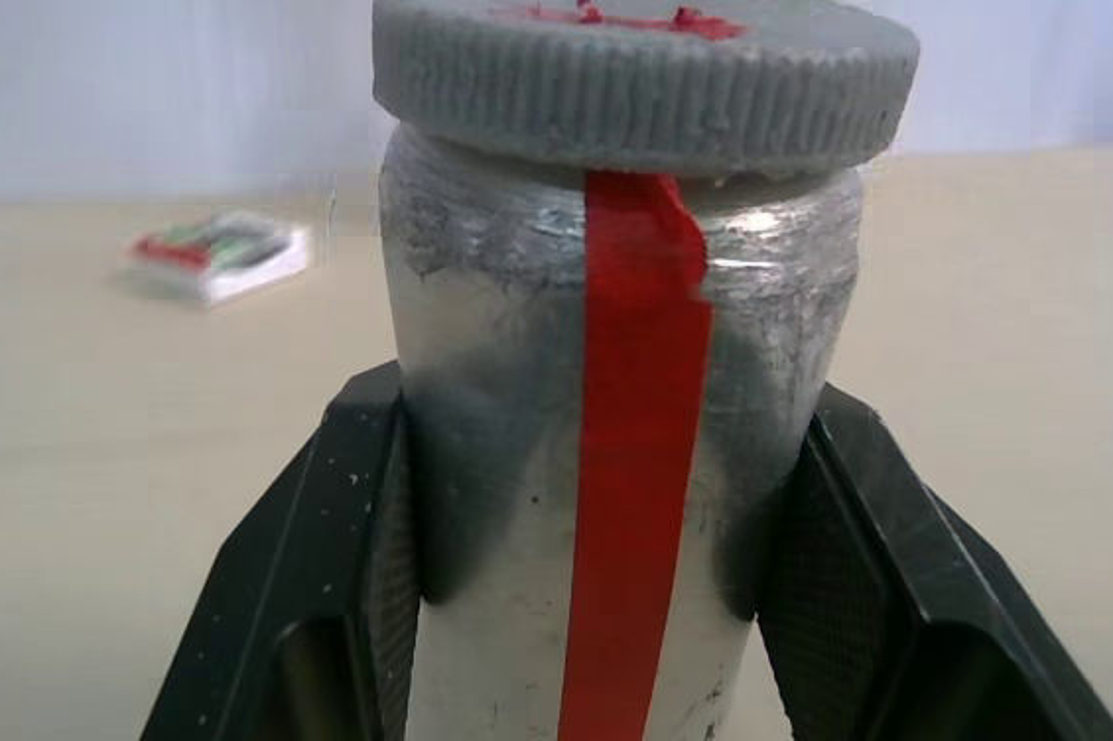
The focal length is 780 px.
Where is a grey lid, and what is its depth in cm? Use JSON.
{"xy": [804, 93], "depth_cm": 5.7}
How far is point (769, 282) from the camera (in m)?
0.062
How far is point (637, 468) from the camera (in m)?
0.065
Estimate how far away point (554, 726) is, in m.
0.080
